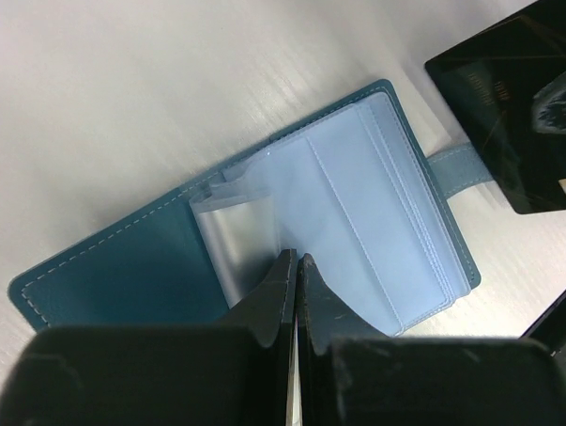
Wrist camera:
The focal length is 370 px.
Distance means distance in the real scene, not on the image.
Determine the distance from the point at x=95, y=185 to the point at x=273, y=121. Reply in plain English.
Straight-line distance, the point at x=95, y=185 to the point at x=273, y=121: 71 millimeters.
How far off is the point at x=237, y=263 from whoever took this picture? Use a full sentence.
The distance from the camera to the point at x=237, y=263 is 130 millimeters.
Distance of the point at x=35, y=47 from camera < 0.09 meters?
No
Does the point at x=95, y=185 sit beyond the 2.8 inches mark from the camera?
Yes
